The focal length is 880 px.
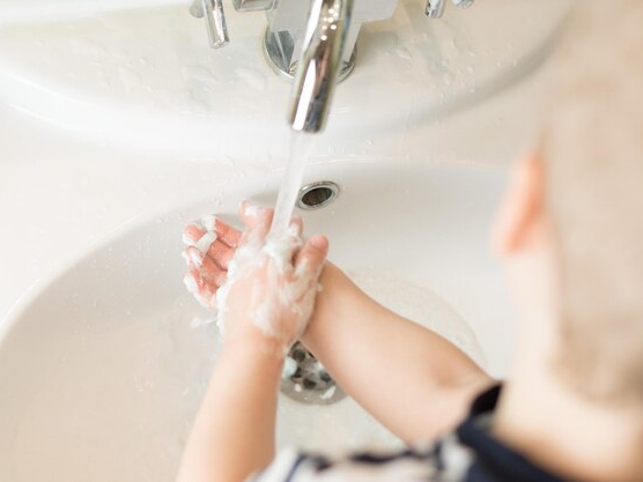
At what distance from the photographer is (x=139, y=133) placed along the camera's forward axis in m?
0.70

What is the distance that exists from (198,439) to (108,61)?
317 millimetres

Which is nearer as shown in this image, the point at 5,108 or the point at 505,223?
the point at 505,223

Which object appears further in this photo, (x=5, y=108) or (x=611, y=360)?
(x=5, y=108)

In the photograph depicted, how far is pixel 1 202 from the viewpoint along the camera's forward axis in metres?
0.67

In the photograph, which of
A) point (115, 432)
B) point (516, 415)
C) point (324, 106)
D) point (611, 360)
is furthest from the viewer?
point (115, 432)

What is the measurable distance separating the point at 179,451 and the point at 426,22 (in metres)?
0.42

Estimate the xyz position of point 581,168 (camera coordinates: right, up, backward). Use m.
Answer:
(0.10, 0.03, -0.33)

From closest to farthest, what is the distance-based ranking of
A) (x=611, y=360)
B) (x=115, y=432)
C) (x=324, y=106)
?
(x=611, y=360) → (x=324, y=106) → (x=115, y=432)

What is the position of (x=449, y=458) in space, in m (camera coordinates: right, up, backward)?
(0.06, -0.11, -0.43)

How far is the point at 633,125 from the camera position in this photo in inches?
12.6

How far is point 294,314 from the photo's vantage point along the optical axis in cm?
65

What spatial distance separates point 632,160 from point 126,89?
48 cm

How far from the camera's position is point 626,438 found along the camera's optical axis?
1.22 ft

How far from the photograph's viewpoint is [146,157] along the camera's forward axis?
0.70 m

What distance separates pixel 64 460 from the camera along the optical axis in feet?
2.13

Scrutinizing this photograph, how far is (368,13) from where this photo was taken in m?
0.68

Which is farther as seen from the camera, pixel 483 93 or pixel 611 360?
pixel 483 93

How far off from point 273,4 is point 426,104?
0.15m

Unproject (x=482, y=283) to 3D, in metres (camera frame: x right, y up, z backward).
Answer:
(0.15, -0.04, -0.80)

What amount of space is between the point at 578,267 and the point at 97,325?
462mm

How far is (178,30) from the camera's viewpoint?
28.9 inches

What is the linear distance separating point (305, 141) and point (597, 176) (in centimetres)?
31
